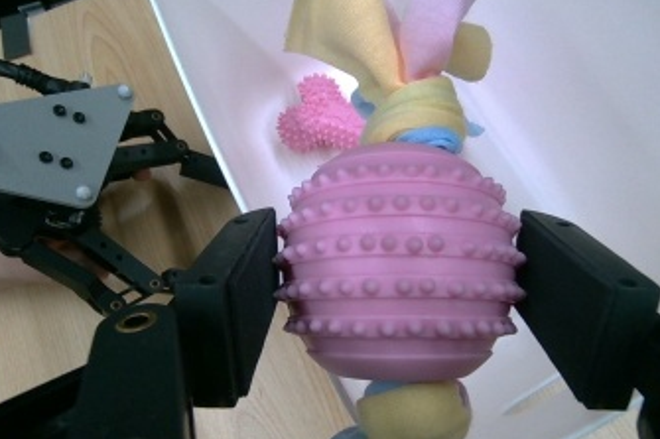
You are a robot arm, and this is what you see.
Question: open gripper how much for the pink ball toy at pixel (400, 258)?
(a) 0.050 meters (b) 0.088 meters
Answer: (a)

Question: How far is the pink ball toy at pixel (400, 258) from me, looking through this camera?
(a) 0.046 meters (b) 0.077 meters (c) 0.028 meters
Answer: (b)

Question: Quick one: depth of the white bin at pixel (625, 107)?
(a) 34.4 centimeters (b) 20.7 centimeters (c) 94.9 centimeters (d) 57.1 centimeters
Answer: (b)

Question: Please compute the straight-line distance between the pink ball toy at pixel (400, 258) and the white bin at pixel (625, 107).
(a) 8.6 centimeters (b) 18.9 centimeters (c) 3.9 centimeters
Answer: (b)

